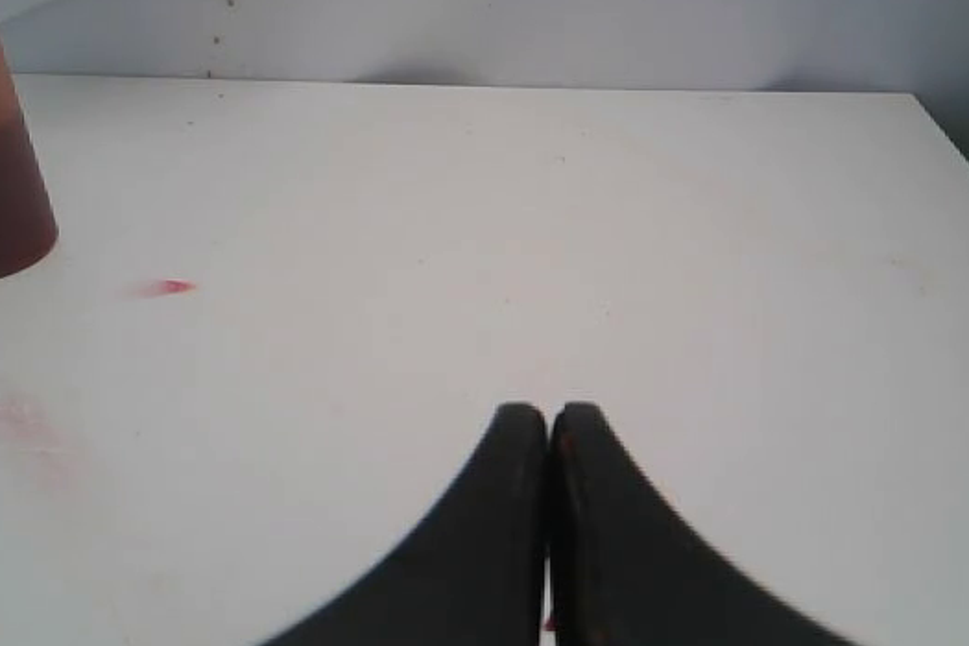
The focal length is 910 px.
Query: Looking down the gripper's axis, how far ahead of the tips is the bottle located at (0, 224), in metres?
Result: 0.328 m
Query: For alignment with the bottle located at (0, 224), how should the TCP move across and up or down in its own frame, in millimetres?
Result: left: 257 mm, down: 65 mm
